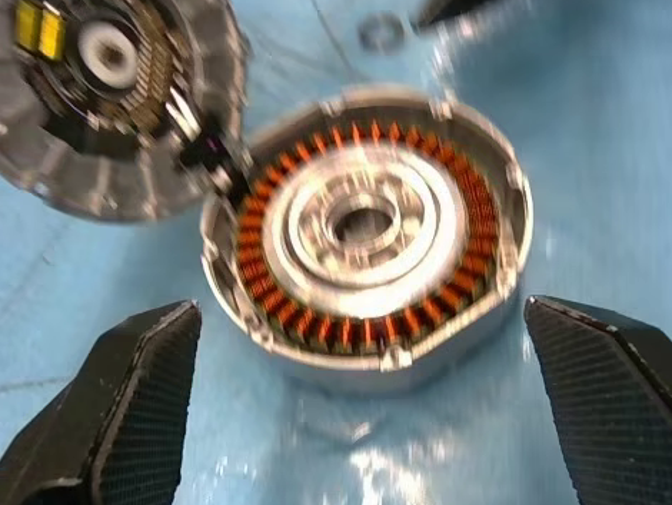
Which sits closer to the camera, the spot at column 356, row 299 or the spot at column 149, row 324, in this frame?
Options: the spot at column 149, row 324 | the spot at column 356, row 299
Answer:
the spot at column 149, row 324
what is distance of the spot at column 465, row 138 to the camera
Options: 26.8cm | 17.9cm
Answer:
17.9cm
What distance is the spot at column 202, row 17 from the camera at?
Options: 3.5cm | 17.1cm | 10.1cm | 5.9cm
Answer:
17.1cm
